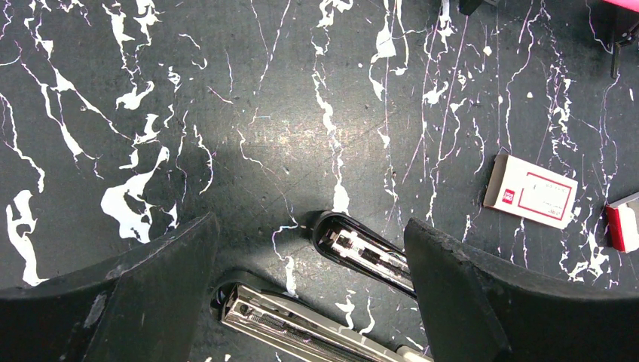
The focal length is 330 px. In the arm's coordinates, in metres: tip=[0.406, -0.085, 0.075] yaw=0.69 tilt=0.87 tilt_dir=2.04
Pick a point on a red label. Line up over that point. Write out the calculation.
Red label: pixel (509, 194)
Going straight down, the gripper lands at: (286, 208)
Error right in the picture ≈ 0.158 m
Error up in the picture ≈ 0.007 m
Picture right, in the arm's axes = (cos(yaw), sin(yaw)) = (cos(0.69), sin(0.69)) = (0.771, 0.637)
Picture up, in the arm's axes = (-sin(yaw), cos(yaw)) = (-0.637, 0.771)
Move = error right * picture right + error up * picture up = 0.158 * (0.771, 0.637) + 0.007 * (-0.637, 0.771) = (0.117, 0.106) m
New position = tip + move = (0.406, -0.085) + (0.117, 0.106) = (0.523, 0.021) m
Length of the move = sqrt(0.117^2 + 0.106^2) = 0.158 m
Already lined up (within 0.02 m)? 0.158 >= 0.02, so no
